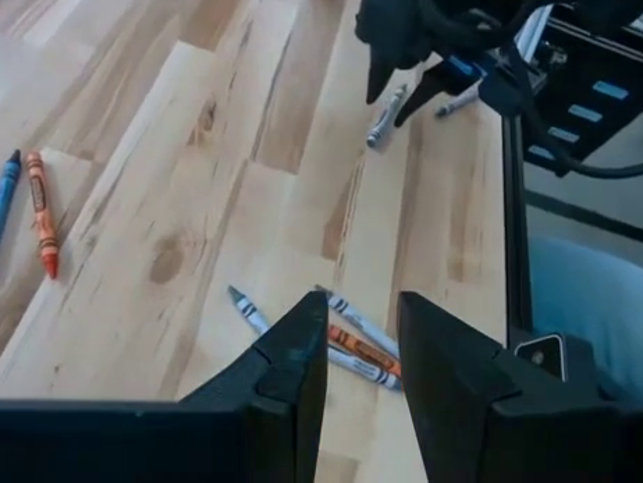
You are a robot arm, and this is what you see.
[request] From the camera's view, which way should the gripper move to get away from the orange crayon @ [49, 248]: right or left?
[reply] Right.
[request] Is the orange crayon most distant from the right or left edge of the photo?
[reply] Right.
